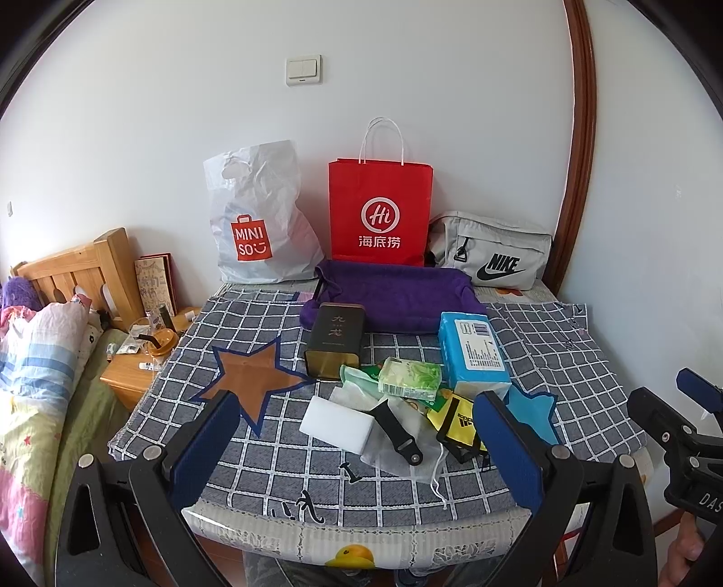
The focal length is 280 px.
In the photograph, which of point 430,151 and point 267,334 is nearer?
point 267,334

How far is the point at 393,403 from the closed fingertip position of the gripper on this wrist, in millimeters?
226

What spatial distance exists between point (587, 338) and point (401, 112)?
721mm

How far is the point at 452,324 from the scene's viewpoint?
0.447 meters

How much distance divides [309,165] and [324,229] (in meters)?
0.184

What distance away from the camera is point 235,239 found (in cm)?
55.6

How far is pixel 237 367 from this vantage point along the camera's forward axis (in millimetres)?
425

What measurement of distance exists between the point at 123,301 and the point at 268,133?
74.5cm

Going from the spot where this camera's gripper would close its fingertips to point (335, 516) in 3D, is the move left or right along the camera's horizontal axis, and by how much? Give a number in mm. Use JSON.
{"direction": "left", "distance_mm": 24}

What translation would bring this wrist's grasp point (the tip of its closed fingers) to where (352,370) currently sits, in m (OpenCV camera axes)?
(-0.006, 0.047, 0.263)

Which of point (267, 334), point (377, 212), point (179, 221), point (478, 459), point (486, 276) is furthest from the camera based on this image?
point (179, 221)

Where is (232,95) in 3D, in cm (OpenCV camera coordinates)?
(-32.4, -57.1, 50.2)

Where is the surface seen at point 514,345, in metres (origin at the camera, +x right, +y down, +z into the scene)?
(0.307, 0.062, 0.479)

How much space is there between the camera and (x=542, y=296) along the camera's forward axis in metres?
0.656

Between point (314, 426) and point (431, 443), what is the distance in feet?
0.508

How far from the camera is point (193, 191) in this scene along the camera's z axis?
0.651 m

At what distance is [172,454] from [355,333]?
14.09 inches

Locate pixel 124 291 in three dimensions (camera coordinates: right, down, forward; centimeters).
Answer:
(-79.6, -7.7, 69.9)

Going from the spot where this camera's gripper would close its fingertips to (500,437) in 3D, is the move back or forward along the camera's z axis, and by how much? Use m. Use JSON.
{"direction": "back", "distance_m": 0.048}

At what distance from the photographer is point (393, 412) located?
33.2 cm

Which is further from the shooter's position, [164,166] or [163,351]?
[164,166]

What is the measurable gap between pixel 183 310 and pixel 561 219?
1323 mm

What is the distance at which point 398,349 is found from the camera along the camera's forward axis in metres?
0.479

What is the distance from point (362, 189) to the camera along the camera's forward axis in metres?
0.564

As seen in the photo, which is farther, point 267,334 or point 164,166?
point 164,166

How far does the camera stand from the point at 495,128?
1.829ft

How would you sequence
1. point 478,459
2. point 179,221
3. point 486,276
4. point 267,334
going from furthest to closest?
point 179,221
point 486,276
point 267,334
point 478,459
